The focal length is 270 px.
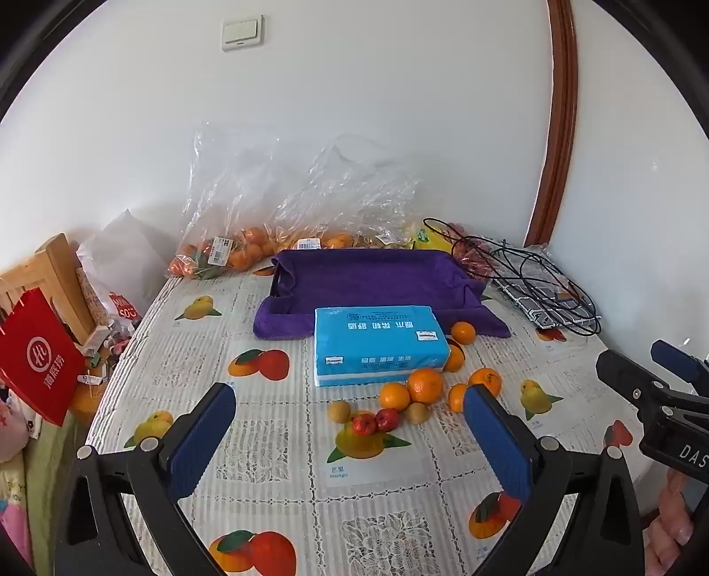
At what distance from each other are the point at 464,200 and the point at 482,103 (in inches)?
10.67

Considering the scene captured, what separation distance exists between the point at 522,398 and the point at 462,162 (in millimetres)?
550

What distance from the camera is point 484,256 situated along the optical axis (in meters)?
0.533

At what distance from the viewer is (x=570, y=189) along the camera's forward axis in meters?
0.519

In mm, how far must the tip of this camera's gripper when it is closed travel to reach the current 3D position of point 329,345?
165

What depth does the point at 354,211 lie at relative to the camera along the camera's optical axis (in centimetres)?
53.5

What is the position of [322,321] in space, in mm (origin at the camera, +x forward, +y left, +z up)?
(323, 33, -16)

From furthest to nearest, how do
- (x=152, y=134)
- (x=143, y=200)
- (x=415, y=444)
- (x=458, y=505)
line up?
1. (x=143, y=200)
2. (x=152, y=134)
3. (x=415, y=444)
4. (x=458, y=505)

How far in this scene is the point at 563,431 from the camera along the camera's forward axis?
24.6cm

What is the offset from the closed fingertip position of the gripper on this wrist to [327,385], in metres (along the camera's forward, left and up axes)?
(0.185, 0.027, -0.057)

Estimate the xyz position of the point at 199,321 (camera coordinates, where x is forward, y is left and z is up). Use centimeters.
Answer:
(39.5, 24.5, -2.3)

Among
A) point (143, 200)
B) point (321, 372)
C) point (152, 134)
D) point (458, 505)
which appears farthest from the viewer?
point (143, 200)

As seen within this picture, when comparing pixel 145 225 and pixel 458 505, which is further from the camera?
pixel 145 225

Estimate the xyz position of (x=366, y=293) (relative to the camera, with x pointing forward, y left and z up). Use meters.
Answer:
(0.469, -0.028, 0.024)

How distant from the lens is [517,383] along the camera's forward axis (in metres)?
0.322

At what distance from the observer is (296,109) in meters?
0.454

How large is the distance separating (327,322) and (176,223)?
0.518 metres

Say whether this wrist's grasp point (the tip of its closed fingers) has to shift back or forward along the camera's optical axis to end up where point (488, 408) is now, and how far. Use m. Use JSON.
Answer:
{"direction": "back", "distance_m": 0.044}

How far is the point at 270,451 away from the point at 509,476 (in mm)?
240

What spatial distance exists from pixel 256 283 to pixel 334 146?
0.282 meters

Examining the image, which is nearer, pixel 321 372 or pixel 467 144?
pixel 321 372

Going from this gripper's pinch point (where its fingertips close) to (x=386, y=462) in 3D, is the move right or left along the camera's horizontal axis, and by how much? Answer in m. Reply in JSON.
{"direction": "right", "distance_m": 0.036}

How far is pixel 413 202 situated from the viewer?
21.05 inches

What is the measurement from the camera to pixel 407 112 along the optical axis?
48.1cm

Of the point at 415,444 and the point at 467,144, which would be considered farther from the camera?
the point at 467,144

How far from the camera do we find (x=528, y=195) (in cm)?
62.4

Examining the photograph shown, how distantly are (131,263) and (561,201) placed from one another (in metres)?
1.115
